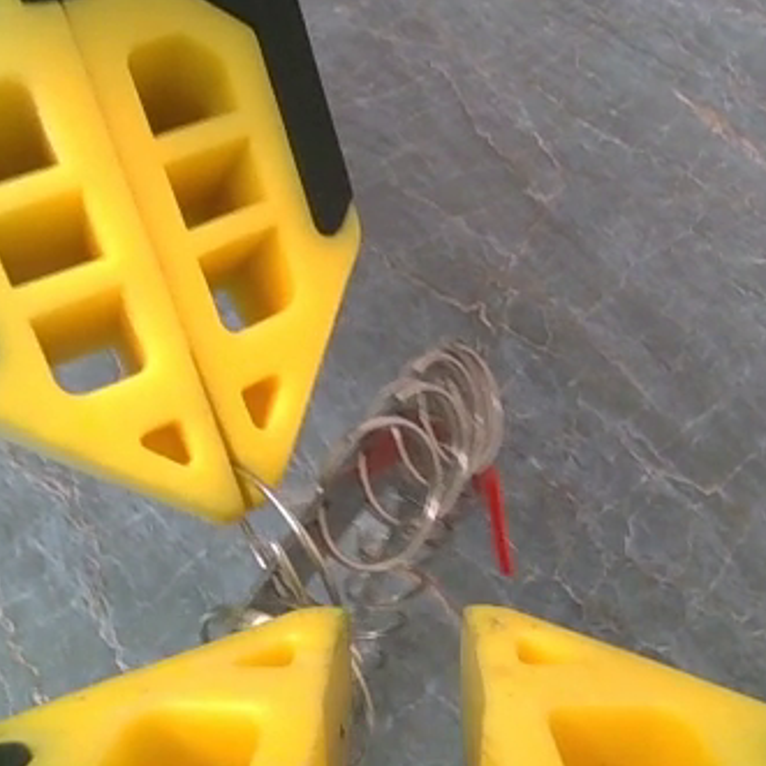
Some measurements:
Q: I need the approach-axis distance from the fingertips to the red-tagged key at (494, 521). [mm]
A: about 159 millimetres
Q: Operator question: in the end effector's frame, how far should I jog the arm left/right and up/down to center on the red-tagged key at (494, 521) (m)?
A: right by 0.027 metres, then down by 0.113 metres
